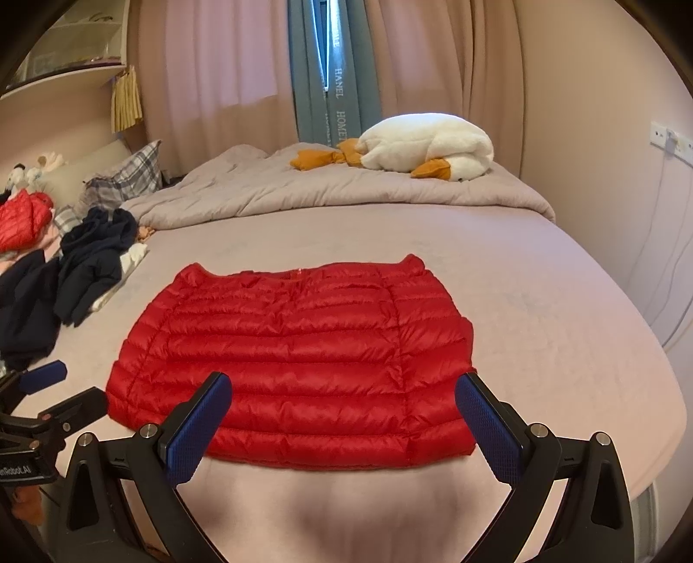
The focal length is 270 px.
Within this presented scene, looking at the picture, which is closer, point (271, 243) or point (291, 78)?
point (271, 243)

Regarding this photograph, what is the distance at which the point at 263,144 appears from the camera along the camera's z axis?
127.6 cm

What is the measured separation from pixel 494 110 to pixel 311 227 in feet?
4.235

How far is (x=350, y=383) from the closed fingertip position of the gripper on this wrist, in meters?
0.091

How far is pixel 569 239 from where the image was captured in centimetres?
52.6

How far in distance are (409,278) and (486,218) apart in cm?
47.3

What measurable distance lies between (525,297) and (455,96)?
1260mm

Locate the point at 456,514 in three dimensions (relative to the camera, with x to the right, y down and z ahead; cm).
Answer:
(9.8, 19.1, 16.5)

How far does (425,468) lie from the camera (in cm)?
20.8

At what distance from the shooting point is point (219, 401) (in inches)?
3.75

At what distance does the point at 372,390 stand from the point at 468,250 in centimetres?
42.1

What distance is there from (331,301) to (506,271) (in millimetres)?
364

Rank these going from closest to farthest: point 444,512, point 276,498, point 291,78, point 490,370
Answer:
1. point 444,512
2. point 276,498
3. point 490,370
4. point 291,78

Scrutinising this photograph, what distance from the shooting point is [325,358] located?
232 millimetres

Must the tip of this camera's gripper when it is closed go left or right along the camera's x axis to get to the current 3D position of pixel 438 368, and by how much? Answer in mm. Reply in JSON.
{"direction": "right", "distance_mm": 79}

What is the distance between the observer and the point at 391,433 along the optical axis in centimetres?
19.3

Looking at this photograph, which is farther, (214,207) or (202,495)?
(214,207)

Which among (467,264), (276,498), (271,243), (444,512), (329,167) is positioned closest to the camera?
(444,512)

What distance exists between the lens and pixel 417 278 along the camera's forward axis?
323 mm

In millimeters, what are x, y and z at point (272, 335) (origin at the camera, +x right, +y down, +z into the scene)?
(-72, 36, 254)

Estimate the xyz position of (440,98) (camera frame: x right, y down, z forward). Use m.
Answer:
(0.492, -1.049, 1.048)

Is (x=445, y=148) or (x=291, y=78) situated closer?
(x=445, y=148)

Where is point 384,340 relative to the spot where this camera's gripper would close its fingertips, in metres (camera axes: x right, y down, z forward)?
(0.035, 0.002, 0.115)

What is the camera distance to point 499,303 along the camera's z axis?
0.381 m

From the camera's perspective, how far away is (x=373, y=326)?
0.256 m

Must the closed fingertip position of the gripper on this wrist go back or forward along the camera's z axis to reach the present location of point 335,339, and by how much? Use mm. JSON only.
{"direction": "forward", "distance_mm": 113}

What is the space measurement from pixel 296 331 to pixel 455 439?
6.88 inches
